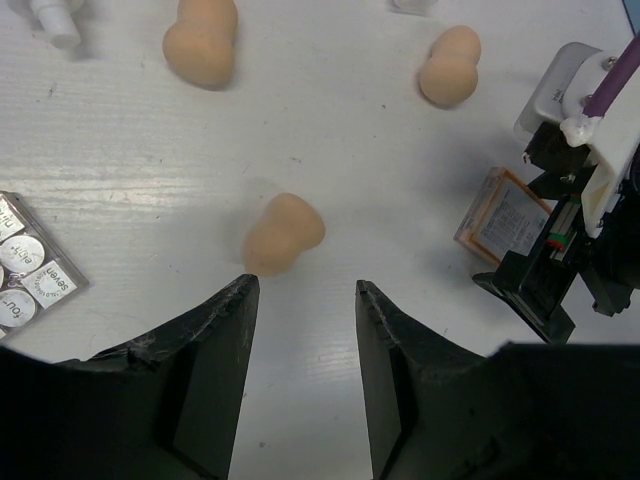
Give me the depth of the spot at (x=429, y=333).
(a) 2.2 centimeters
(b) 4.5 centimeters
(c) 9.2 centimeters
(d) 1.1 centimeters
Answer: (c)
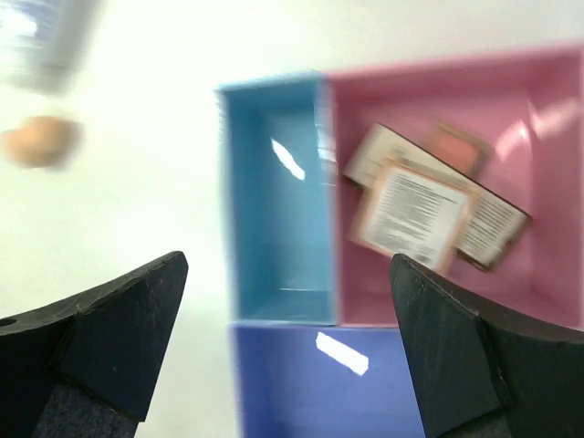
Give me the depth of the spot at (x=214, y=267).
(a) 187.8 centimeters
(b) 59.4 centimeters
(c) 33.4 centimeters
(d) 105.6 centimeters
Answer: (c)
